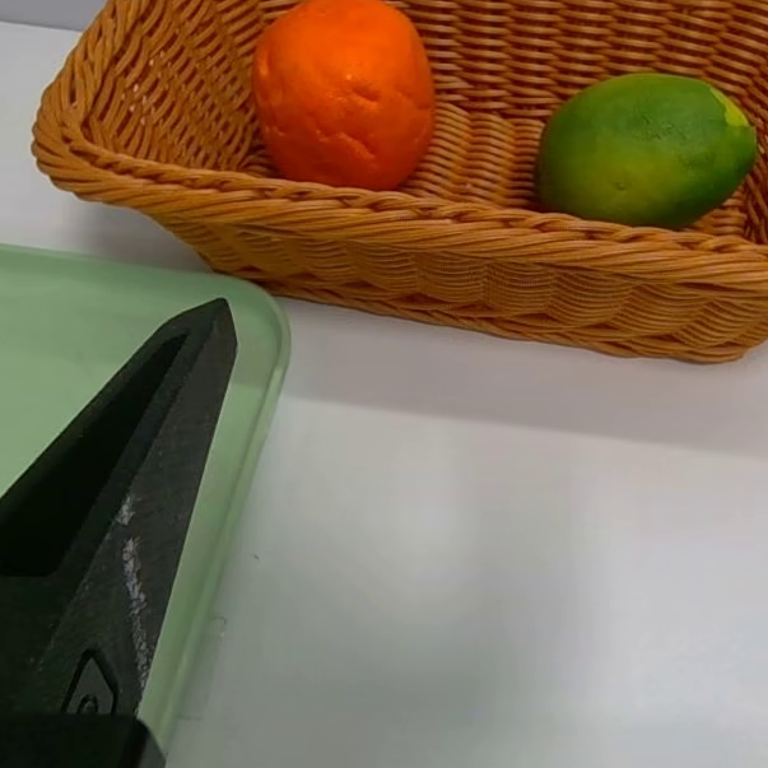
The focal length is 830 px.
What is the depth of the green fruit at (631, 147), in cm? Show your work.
Physical span: about 8.2 cm
Edge pixels: (541, 136), (752, 162)
Span in the image = sqrt((752 - 541)^2 + (162 - 136)^2) = 213 px
Distance = focal length * physical span / span in the image = 830 * 8.2 / 213 = 32.0 cm
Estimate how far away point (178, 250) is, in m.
0.360
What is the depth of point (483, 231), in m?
0.252
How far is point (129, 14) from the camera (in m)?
0.300
